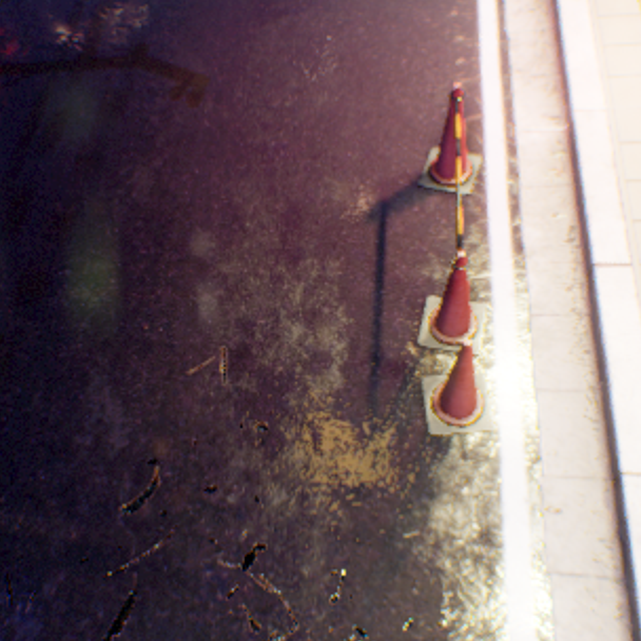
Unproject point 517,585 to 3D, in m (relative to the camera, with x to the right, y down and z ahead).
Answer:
(1.07, 1.46, 3.80)

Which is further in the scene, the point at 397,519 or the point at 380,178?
the point at 380,178

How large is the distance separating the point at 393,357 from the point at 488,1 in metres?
3.67

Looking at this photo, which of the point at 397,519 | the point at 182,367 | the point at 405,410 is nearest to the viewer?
the point at 397,519

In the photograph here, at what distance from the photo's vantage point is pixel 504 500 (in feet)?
13.2

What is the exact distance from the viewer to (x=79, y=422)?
4.56 m

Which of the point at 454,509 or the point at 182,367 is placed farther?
the point at 182,367

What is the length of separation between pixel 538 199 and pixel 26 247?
159 inches

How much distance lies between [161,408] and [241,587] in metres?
1.31

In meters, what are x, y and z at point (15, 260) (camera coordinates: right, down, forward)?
(-2.50, -0.49, 5.34)

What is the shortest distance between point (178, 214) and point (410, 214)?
6.04 ft

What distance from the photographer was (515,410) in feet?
14.1

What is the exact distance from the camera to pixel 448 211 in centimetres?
511

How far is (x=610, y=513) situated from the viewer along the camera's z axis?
3.93 m

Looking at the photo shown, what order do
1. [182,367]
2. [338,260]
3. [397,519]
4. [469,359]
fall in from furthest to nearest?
[338,260] > [182,367] > [397,519] > [469,359]

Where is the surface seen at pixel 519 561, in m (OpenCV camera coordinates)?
(1.10, 1.35, 3.86)

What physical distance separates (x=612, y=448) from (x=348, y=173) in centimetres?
277

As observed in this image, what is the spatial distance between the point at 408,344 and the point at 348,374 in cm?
45

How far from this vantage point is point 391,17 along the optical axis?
6.25 m

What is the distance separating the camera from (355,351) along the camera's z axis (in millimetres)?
4617

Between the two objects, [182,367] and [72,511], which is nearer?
[72,511]

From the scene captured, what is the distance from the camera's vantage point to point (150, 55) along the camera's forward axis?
6403 millimetres

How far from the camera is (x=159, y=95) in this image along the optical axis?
611 cm
